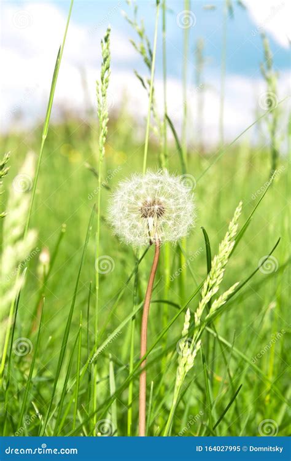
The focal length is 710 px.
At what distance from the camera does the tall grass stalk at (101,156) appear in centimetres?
42.7 cm
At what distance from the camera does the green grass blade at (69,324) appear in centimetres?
42.0 cm
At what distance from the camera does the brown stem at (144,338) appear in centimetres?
41.2 cm
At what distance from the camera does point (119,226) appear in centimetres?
46.7 cm
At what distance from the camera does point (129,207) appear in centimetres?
46.3 cm
